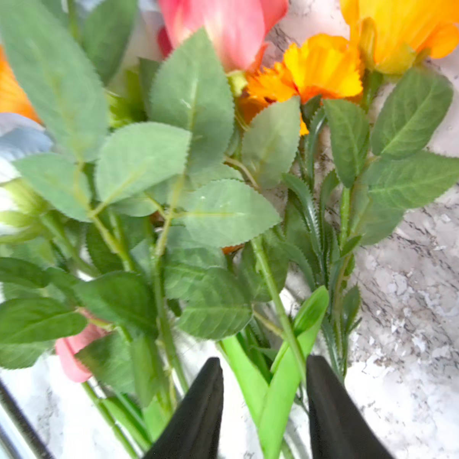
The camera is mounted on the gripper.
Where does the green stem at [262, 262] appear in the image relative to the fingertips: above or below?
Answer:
In the image, the green stem at [262, 262] is above the fingertips.
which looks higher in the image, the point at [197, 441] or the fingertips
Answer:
The fingertips are higher in the image.
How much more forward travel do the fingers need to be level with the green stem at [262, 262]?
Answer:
I'd say 0.053 m.
